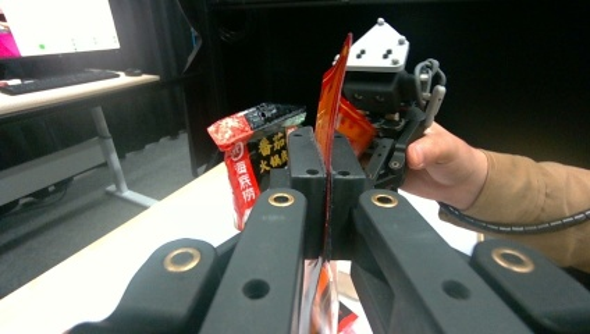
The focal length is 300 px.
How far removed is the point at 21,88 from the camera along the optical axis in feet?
3.977

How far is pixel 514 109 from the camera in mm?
981

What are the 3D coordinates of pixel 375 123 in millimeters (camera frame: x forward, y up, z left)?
(258, 38, -68)

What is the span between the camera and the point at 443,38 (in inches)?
39.67

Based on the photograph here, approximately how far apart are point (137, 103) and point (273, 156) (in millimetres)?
2325

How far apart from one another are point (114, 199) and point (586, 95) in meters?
2.245

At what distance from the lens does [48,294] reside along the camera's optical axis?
0.408 m

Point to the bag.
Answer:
(333, 89)

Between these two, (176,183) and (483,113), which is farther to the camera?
(176,183)

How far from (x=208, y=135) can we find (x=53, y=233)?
0.959 m

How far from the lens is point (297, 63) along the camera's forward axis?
1.369m

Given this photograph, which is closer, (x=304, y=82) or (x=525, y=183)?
(x=525, y=183)

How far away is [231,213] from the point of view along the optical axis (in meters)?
0.562

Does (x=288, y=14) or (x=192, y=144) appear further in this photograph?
(x=192, y=144)

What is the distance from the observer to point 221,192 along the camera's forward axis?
631 mm

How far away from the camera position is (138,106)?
93.85 inches

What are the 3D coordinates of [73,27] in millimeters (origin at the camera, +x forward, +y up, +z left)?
(1464, 686, 1084)

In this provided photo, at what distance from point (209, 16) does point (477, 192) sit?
56.66 inches
